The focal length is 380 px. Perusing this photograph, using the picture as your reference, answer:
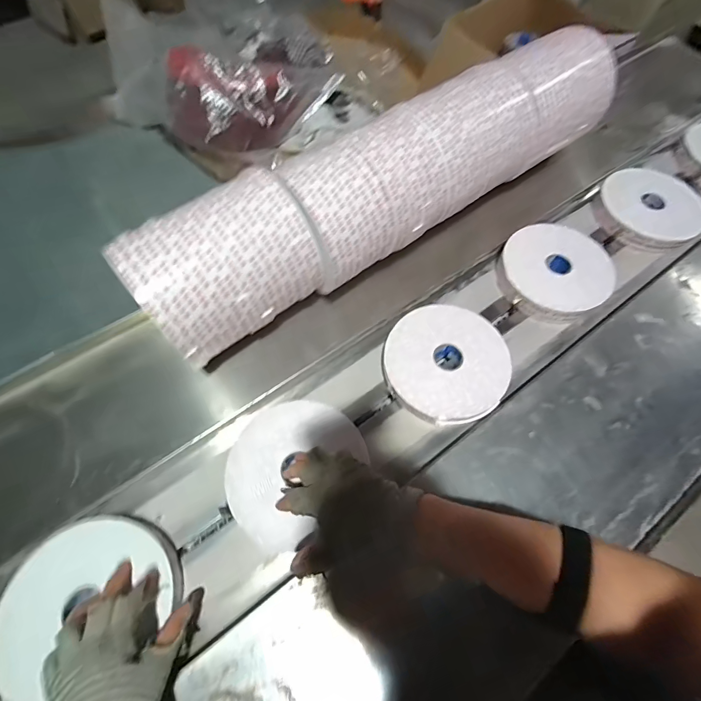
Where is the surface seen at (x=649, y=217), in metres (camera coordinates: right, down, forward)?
(0.511, -0.228, 0.646)

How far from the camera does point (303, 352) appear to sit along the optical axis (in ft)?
1.753

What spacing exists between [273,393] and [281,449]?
0.083 meters

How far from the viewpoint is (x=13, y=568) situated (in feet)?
1.370

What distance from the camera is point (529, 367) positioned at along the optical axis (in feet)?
1.793

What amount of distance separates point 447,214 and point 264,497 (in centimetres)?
46.4

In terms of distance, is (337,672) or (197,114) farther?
(197,114)

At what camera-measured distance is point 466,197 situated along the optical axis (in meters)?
0.567

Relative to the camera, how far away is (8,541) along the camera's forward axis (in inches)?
16.80

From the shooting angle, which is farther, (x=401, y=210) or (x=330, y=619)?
(x=401, y=210)

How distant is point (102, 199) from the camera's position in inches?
38.09

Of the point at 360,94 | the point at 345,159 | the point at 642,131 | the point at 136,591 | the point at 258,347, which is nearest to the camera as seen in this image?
the point at 136,591

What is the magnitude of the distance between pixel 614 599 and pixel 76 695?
0.427 metres

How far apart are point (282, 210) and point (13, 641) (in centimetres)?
52.5

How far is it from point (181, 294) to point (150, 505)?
0.275m

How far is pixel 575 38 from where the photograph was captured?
1.893 feet

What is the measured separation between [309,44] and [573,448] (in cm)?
115.0

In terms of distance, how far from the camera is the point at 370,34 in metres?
1.171

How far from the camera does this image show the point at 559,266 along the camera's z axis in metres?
0.613

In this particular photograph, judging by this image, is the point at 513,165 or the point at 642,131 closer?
the point at 513,165

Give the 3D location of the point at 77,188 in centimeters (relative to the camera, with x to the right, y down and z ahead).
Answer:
(-71.0, -42.1, 98.5)

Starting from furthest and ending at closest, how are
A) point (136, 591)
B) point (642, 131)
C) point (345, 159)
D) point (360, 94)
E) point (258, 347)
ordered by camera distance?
point (360, 94) → point (642, 131) → point (258, 347) → point (345, 159) → point (136, 591)

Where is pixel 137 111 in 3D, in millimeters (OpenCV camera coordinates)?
(-551, -618, 981)
